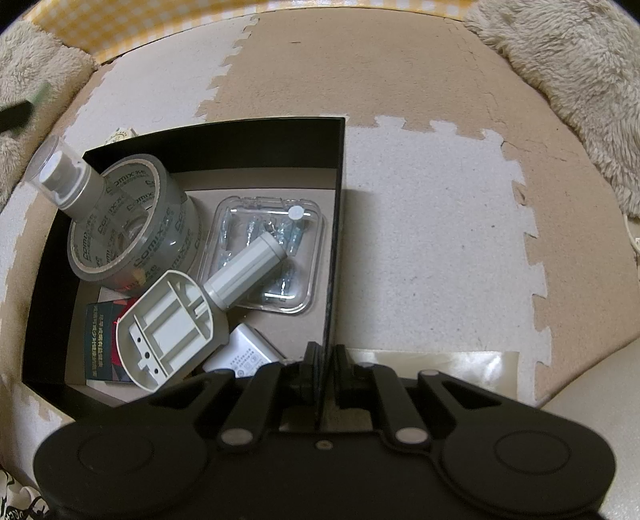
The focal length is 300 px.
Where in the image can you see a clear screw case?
(276,223)

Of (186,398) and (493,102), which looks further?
(493,102)

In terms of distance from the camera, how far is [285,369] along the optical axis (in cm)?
9.5

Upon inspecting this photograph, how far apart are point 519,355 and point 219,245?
0.21 meters

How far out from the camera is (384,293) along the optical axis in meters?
0.17

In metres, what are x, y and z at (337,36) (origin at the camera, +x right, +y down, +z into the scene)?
(0.012, -0.287, 0.268)

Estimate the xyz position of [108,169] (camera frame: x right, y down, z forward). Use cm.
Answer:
(-15.2, -7.5, 15.5)

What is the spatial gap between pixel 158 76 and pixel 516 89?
0.44 metres

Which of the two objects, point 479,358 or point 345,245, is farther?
point 345,245

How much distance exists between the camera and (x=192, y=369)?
5.49 inches

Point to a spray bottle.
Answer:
(66,179)

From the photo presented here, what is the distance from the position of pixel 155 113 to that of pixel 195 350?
27.5 cm

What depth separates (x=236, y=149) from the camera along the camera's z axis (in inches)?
6.48

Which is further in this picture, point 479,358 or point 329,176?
point 329,176

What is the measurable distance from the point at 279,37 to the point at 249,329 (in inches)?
13.65

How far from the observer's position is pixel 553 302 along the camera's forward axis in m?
0.16

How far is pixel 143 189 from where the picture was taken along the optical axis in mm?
182

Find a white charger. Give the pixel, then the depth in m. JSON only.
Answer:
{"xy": [246, 356], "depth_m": 0.145}

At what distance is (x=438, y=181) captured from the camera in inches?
7.72

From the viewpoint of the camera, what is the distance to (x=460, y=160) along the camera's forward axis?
0.20 meters

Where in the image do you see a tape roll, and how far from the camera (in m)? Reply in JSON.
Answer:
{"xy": [132, 227], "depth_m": 0.170}
